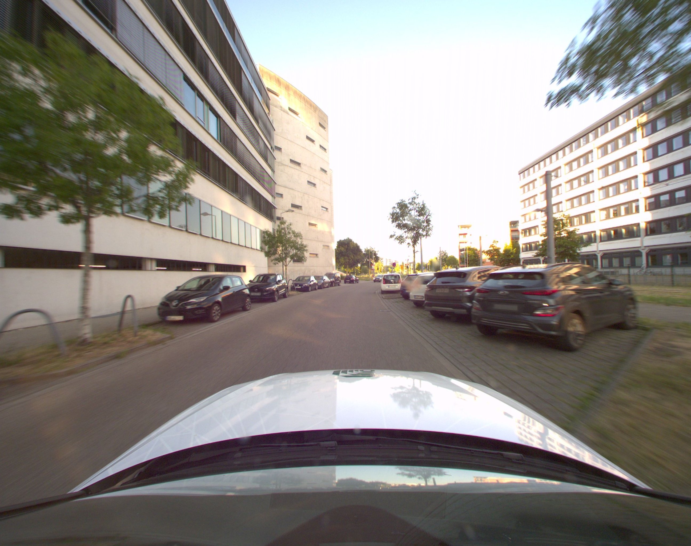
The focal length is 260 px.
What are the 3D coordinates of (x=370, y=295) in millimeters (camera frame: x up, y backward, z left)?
(-1692, -18463, -1453)

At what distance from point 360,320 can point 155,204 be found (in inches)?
259

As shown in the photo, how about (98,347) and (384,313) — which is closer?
(98,347)

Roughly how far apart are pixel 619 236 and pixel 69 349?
180 feet

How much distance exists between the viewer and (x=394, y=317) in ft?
30.9

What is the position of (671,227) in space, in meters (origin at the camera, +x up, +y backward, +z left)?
(5.18, -31.11, -38.69)

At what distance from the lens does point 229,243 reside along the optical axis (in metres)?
20.3

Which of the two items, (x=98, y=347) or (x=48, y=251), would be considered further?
(x=48, y=251)

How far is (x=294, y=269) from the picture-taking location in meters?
36.3

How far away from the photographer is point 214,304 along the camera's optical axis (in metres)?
8.49

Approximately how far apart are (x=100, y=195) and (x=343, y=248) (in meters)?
61.1

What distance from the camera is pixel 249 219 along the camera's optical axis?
79.2 feet

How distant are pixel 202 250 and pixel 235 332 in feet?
38.9

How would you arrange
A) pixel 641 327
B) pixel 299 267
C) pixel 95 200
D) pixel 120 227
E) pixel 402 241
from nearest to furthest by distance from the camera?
pixel 95 200 < pixel 641 327 < pixel 120 227 < pixel 402 241 < pixel 299 267

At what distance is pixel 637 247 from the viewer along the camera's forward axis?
34.9 m

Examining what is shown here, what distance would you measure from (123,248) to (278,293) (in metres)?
7.27

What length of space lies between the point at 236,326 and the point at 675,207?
158ft

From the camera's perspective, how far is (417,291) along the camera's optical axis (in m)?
11.0

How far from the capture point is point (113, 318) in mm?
9116

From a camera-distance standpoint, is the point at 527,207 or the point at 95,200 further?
the point at 527,207

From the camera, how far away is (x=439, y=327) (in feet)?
23.6

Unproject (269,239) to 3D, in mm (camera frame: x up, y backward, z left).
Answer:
(2422, -19645, 6108)

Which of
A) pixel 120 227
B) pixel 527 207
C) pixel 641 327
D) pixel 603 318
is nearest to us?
pixel 603 318
